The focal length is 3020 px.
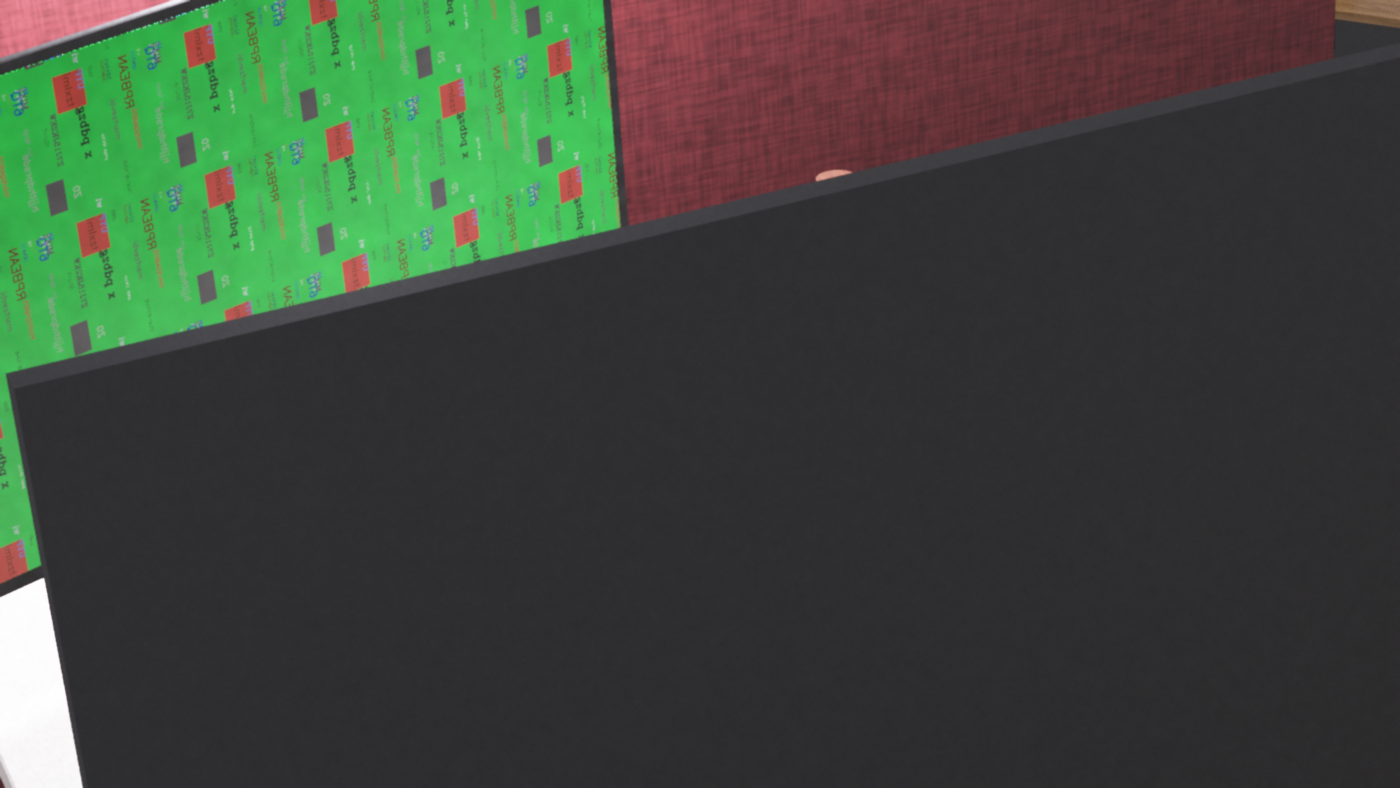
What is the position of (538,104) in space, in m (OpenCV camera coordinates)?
(-0.126, -0.226, 2.358)

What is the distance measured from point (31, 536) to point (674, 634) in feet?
1.957

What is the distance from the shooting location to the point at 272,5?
2152 mm

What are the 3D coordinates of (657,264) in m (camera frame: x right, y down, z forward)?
(-0.023, -0.071, 1.662)

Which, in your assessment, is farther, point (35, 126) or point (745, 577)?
point (35, 126)

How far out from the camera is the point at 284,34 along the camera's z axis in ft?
7.110

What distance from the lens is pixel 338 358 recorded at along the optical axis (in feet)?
5.261

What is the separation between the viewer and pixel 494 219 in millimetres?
2363

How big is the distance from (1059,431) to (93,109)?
0.714 metres

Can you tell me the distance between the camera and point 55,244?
208.6cm

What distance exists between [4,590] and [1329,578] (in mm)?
922

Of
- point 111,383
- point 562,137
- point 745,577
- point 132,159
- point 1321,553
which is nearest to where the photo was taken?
point 111,383

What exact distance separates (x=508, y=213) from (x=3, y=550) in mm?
487

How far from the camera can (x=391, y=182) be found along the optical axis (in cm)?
227.8

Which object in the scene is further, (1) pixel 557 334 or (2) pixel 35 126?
(2) pixel 35 126

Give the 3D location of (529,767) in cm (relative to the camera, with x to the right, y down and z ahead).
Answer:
(-10.0, 21.8, 176.4)

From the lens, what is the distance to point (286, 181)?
86.96 inches

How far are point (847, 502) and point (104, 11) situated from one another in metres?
1.056

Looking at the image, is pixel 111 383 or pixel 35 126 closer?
pixel 111 383

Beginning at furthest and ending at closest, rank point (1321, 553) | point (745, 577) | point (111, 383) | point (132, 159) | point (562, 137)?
point (562, 137), point (132, 159), point (1321, 553), point (745, 577), point (111, 383)

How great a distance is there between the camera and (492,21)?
90.54 inches

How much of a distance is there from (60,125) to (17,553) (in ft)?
1.022

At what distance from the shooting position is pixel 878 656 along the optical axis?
1840mm
